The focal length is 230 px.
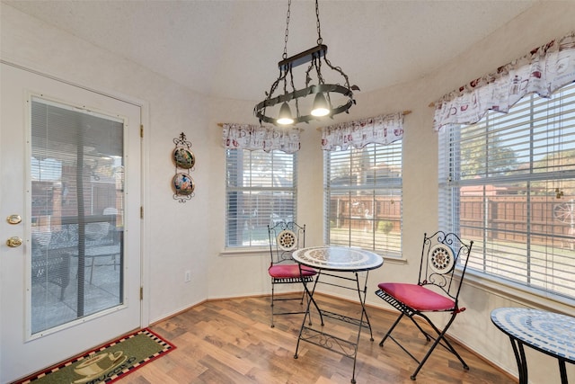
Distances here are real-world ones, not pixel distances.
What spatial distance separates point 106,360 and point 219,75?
9.23ft

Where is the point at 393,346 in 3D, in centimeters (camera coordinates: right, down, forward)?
(91, 133, 202)

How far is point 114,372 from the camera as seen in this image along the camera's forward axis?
169 centimetres

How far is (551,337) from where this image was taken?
1055mm

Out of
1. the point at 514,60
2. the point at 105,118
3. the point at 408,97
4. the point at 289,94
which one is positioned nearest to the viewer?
the point at 289,94

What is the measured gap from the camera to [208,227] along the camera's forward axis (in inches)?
113

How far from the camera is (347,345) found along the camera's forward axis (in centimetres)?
202

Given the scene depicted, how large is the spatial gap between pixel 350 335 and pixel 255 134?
94.3 inches

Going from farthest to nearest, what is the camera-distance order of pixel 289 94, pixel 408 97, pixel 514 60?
1. pixel 408 97
2. pixel 514 60
3. pixel 289 94

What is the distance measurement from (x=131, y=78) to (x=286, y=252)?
2.47 m

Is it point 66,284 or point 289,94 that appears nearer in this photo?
point 289,94

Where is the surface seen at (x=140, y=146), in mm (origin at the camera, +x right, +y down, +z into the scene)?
(-1402, -437, 2238)

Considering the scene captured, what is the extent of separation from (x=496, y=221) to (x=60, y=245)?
134 inches

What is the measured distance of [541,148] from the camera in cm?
161

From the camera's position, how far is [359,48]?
239cm

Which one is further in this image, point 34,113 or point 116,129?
point 116,129

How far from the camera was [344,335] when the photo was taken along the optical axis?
2182 millimetres

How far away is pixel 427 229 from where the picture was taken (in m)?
2.41

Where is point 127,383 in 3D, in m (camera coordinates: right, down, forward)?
(-1.09, 1.30, 1.60)

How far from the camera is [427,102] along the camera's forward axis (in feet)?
7.88

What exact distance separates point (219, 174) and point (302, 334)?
197 cm

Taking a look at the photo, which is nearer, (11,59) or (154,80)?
(11,59)

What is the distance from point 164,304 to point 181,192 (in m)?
1.18
